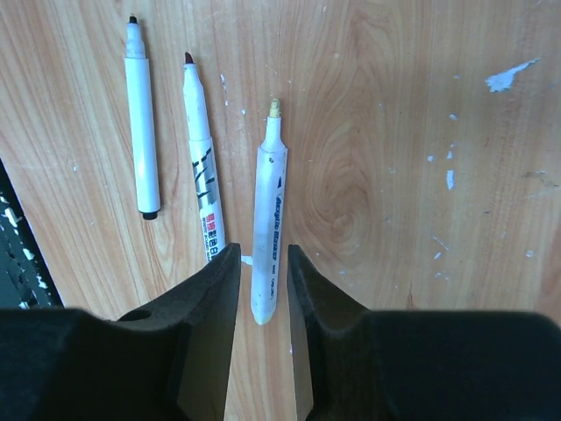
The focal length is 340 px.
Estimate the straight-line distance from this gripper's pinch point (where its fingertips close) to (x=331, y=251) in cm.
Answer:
3.7

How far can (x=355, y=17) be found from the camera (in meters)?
0.124

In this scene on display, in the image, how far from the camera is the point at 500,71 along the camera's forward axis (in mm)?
126

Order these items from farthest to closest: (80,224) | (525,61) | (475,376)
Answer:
(80,224), (525,61), (475,376)

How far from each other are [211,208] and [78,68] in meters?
0.081

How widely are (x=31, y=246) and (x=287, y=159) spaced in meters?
0.154

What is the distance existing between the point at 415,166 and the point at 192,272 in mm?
122

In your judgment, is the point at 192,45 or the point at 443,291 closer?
the point at 192,45

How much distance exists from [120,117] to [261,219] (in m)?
0.077

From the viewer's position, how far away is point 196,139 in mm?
142

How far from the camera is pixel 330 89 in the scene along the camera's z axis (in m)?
0.135

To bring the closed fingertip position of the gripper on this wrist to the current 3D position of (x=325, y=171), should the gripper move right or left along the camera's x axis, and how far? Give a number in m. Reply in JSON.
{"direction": "right", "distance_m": 0.027}

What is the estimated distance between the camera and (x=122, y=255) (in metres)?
0.183

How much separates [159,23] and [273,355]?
0.587 ft

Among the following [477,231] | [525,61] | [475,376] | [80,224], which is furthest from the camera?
[80,224]

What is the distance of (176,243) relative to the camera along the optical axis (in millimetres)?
175

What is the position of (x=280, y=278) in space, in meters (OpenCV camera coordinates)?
(0.002, 0.036, 0.177)

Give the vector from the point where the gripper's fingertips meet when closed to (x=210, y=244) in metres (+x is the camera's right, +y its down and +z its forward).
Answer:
(-0.025, -0.003, 0.013)

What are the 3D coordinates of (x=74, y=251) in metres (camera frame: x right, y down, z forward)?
(-0.111, 0.024, 0.186)

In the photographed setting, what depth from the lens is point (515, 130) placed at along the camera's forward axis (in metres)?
0.133

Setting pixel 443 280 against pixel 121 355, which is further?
pixel 443 280

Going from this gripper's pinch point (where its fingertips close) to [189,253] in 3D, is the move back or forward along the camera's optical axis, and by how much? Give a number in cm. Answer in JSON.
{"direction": "forward", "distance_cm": 2.8}

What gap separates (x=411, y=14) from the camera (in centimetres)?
12.1

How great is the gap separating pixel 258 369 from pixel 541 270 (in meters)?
0.160

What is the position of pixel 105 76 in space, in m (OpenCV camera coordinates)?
(-0.073, -0.056, 0.144)

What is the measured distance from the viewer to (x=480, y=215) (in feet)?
0.492
